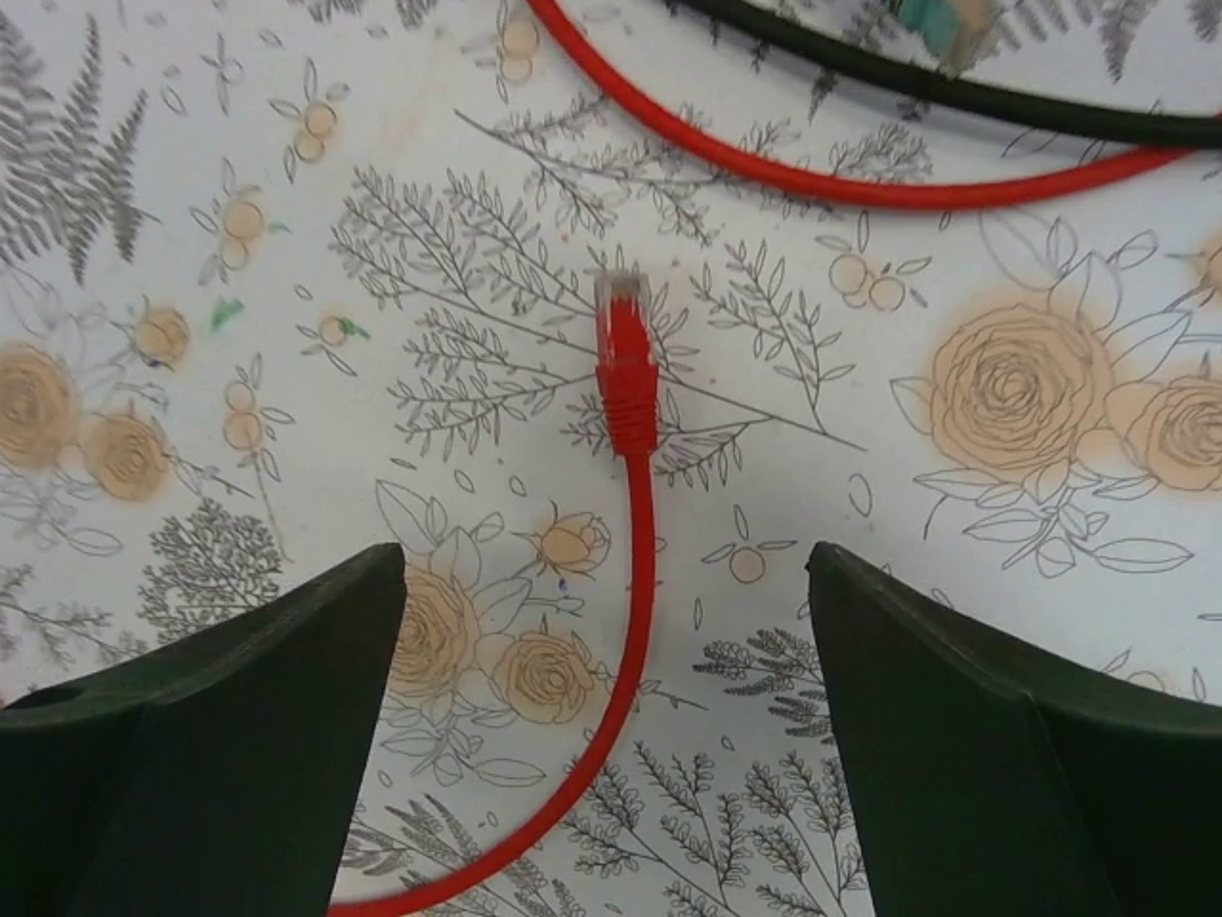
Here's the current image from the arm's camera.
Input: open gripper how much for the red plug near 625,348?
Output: ~1.4 cm
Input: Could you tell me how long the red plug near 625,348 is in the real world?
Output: ~4.8 cm
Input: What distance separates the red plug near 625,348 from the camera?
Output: ~18.7 cm
